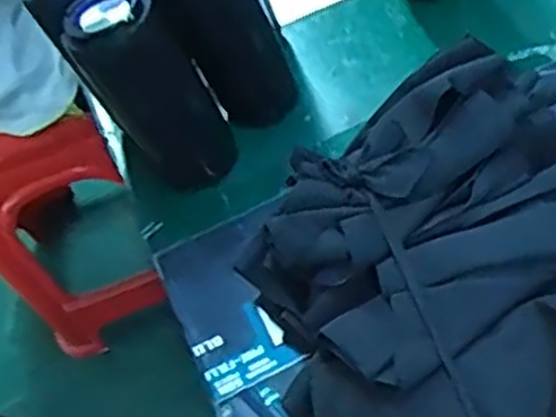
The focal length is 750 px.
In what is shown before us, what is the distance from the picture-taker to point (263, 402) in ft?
1.640

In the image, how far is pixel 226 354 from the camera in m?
0.531

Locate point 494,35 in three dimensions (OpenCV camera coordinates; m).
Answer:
(0.182, -0.145, 0.626)

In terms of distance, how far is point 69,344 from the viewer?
4.438 ft

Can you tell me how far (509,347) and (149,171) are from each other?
339 millimetres

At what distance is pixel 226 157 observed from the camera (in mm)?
623

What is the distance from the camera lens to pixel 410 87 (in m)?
0.479

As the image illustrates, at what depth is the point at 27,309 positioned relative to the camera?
1375 millimetres

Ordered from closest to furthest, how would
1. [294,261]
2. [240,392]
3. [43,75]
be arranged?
1. [294,261]
2. [240,392]
3. [43,75]

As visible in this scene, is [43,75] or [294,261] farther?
[43,75]

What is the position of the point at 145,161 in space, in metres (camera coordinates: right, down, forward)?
(-0.095, -0.034, 0.632)

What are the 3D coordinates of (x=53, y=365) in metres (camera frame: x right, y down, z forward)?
(-0.377, 0.282, 1.428)

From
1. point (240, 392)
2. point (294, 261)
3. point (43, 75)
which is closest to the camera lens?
point (294, 261)

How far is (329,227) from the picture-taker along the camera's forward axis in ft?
1.482

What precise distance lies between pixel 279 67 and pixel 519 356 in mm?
304

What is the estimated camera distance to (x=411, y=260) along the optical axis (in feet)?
1.424

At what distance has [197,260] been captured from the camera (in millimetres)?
562

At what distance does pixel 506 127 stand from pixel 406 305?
0.428ft

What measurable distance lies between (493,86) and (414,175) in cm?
8.0

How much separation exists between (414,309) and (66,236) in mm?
1200

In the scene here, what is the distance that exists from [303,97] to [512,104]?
8.05 inches

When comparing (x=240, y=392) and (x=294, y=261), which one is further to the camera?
(x=240, y=392)
